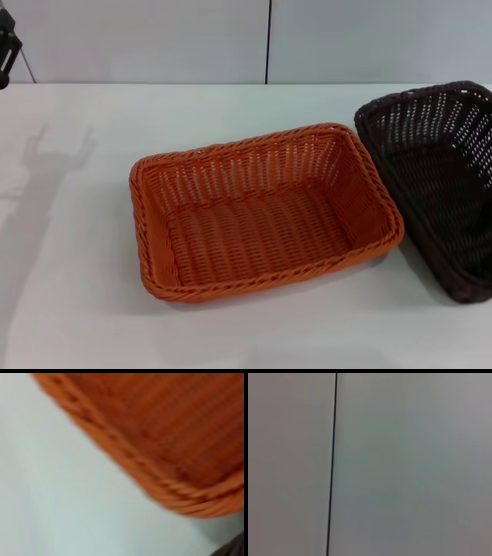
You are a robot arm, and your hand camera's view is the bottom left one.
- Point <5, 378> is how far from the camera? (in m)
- 0.268 m.
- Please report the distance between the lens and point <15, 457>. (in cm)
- 26.0 cm.
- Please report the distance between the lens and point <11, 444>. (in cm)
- 26.1 cm.
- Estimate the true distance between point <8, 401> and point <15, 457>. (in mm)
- 35 mm.
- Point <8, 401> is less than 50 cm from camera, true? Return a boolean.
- True
